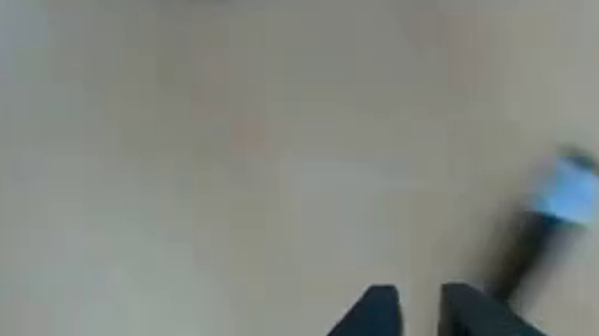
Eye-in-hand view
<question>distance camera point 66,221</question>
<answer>16.7 centimeters.</answer>
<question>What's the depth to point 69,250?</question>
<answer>16.9 centimeters.</answer>
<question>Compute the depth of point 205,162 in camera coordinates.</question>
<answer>17.0 centimeters.</answer>
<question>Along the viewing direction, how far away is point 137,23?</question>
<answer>15.7 centimeters.</answer>
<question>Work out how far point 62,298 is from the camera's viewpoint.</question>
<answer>17.2 centimeters.</answer>
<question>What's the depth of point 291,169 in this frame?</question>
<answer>17.5 centimeters.</answer>
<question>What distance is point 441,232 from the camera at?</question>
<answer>19.2 centimeters.</answer>
